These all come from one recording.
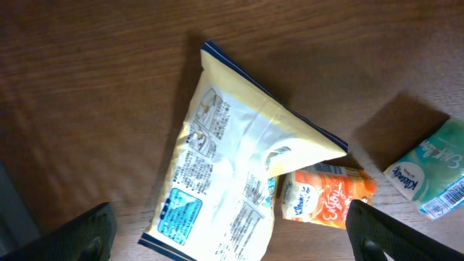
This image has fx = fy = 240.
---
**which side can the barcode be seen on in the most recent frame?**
Right

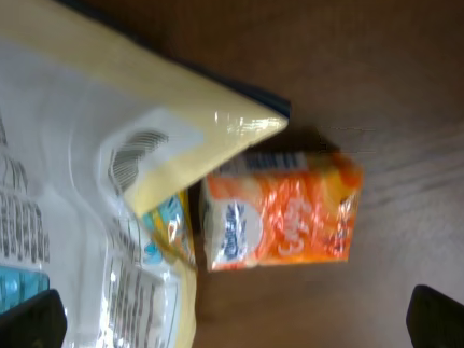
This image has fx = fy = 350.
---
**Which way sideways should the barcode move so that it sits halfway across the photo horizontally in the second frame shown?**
Right

